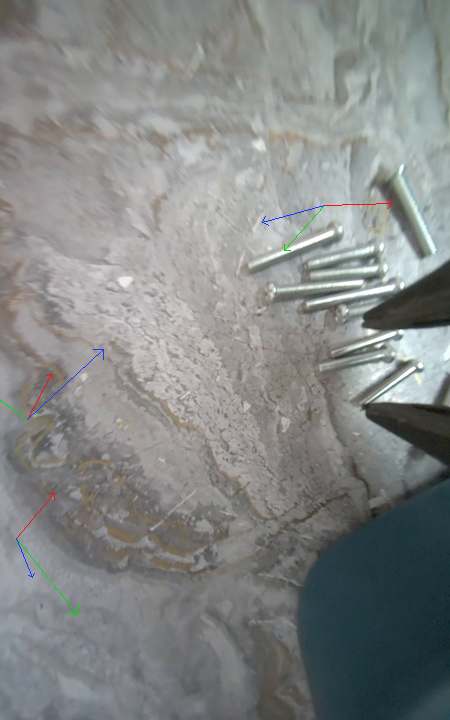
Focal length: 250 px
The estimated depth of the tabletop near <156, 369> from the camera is 10.9 cm.
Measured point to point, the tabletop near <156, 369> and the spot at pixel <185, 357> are 1.3 cm apart.
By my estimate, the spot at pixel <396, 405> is 8.8 cm from the camera.
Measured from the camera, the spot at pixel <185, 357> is 11.0 cm away.
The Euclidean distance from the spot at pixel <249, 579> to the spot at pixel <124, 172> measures 18.6 cm.
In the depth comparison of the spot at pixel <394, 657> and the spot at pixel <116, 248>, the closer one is the spot at pixel <394, 657>.
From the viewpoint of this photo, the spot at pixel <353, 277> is 11.5 cm away.
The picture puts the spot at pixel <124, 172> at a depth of 10.6 cm.
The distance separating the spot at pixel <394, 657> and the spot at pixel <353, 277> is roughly 13.2 cm.
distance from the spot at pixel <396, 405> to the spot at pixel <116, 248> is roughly 11.9 cm
